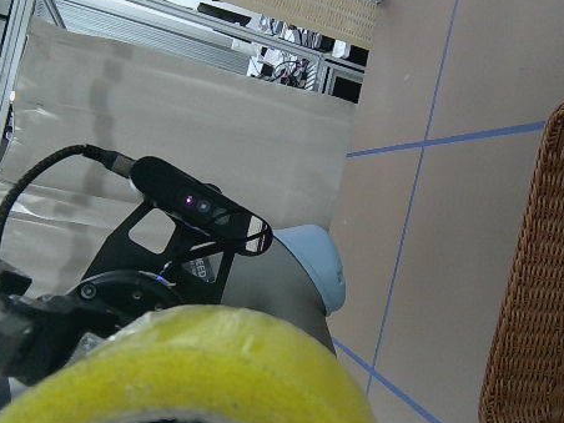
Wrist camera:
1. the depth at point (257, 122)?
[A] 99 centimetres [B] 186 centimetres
B
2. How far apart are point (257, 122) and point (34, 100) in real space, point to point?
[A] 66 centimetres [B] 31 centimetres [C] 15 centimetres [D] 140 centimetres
A
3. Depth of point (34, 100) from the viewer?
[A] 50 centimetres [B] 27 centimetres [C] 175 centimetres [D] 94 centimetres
C
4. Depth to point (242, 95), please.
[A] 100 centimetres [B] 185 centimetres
B
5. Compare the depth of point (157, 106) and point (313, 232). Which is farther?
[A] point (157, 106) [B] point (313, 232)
A
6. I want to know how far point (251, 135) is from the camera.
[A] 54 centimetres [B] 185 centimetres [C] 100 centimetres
B
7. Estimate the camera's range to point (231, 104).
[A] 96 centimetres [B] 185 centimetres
B
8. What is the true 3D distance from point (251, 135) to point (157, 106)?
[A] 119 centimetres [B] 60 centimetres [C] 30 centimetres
C
